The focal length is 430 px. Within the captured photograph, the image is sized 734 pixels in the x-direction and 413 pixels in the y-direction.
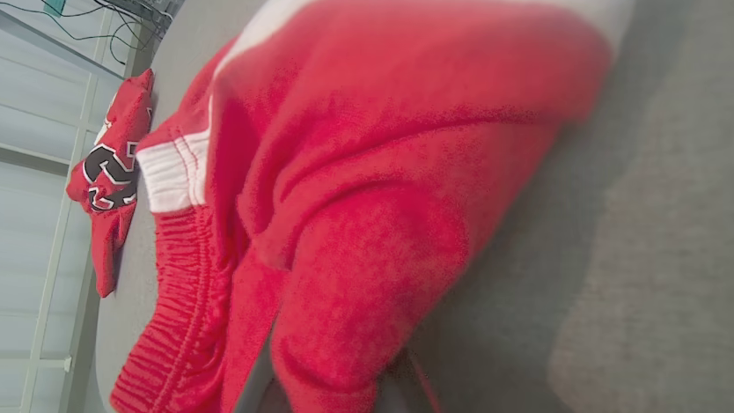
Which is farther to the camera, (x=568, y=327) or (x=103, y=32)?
(x=103, y=32)

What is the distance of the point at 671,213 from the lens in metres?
0.077

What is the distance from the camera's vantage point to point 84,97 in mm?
1573

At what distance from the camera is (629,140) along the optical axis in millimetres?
84

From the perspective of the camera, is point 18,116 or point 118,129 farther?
point 18,116

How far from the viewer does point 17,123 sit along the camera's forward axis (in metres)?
1.431

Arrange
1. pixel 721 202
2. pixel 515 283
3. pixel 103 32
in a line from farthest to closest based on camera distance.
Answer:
pixel 103 32, pixel 515 283, pixel 721 202

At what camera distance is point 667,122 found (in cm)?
8.0

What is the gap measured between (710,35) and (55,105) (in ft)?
6.270

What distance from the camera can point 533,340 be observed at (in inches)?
3.55

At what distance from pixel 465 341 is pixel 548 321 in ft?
0.065

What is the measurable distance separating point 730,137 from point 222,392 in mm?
124

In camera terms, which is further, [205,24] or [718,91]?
[205,24]

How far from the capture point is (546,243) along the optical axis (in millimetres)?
92

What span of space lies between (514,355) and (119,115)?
42.3 centimetres

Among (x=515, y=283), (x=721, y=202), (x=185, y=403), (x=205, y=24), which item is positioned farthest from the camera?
(x=205, y=24)

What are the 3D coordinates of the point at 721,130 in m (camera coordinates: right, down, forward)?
(0.057, -0.012, 0.074)

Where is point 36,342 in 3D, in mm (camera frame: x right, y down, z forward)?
(-1182, 489, 1452)

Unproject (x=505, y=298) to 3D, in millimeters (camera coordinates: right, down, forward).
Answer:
(29, 19, 96)

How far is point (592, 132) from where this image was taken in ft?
0.293

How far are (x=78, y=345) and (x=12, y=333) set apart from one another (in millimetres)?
219

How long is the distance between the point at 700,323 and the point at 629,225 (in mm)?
19

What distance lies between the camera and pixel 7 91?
1.414 metres
